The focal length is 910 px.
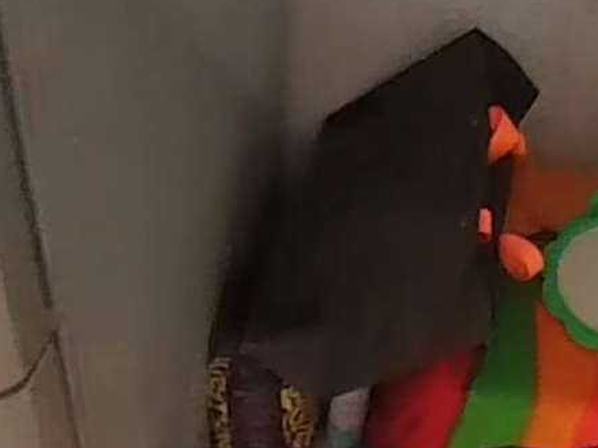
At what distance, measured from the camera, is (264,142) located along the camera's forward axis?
106.3cm

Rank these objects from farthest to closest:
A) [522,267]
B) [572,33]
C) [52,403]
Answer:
1. [572,33]
2. [522,267]
3. [52,403]

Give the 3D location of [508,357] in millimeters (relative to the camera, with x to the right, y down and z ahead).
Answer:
(184, 117, 791)

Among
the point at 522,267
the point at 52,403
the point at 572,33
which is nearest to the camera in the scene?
the point at 52,403

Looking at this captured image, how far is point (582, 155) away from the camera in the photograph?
3.374ft

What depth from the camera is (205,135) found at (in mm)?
1050

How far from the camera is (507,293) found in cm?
80.0

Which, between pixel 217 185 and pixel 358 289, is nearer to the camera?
pixel 358 289

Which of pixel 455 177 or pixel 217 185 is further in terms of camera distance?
pixel 217 185

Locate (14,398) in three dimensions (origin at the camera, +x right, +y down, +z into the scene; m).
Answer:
(-0.154, 0.094, 0.499)

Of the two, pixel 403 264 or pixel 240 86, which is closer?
pixel 403 264

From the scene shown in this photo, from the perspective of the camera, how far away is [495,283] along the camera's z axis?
792 millimetres

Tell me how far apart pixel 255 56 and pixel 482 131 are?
0.904ft

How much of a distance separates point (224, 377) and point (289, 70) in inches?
13.56

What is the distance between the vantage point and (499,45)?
3.099ft

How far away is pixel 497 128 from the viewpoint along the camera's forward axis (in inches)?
34.10

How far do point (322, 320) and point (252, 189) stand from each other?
24.3cm

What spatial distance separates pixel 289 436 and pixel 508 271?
309 mm

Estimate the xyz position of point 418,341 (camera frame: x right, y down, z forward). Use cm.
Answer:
(11.0, 10.8, 83.4)

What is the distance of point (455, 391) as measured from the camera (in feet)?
2.648

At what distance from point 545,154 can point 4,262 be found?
72.6 cm

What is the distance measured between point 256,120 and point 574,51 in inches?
14.13
